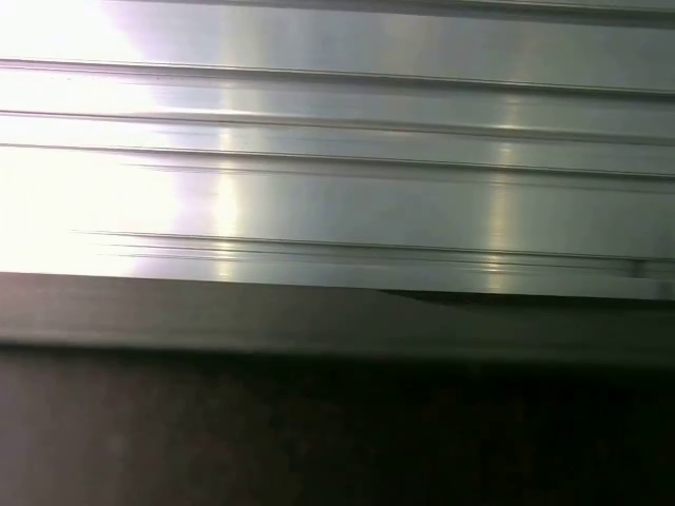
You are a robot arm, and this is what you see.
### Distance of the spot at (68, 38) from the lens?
Estimated at 19.0 cm.

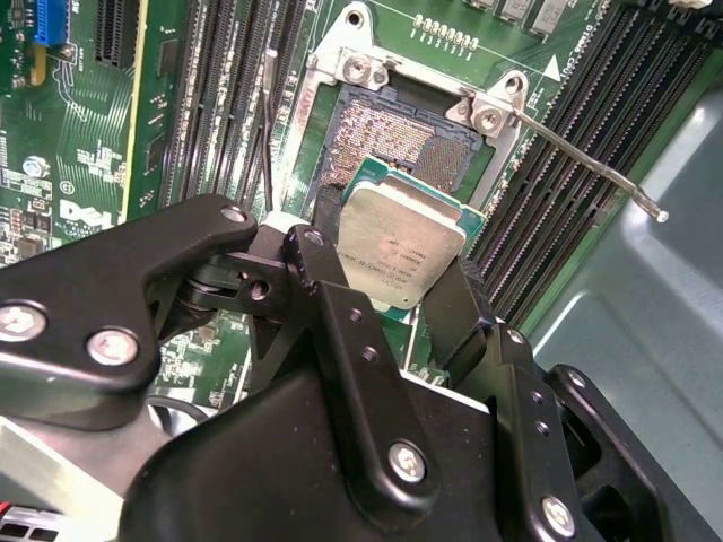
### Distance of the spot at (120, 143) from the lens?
Estimated at 15.6 cm.

